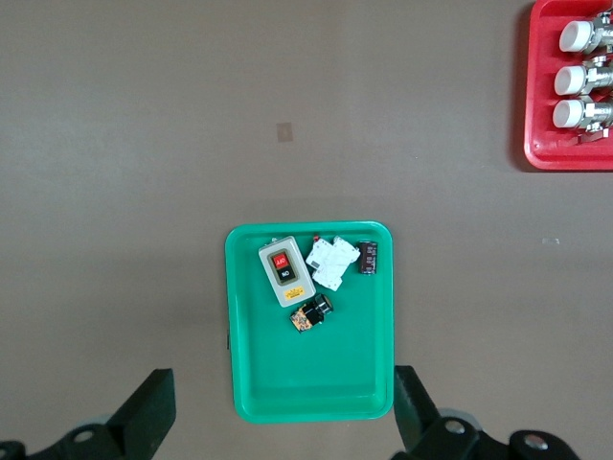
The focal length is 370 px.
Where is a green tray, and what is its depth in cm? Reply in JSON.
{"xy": [327, 373], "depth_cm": 63.4}
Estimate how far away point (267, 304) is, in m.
0.619
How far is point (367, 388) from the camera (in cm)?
63.7
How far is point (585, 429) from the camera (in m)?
0.653
